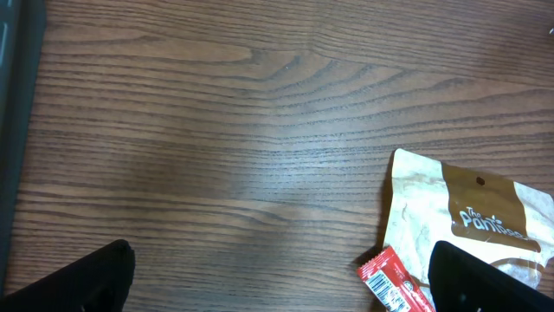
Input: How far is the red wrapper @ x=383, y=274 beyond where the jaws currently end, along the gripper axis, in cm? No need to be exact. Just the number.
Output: 8
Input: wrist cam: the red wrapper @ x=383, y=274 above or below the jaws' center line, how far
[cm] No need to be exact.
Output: down: 10
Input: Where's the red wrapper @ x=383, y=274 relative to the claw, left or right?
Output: right
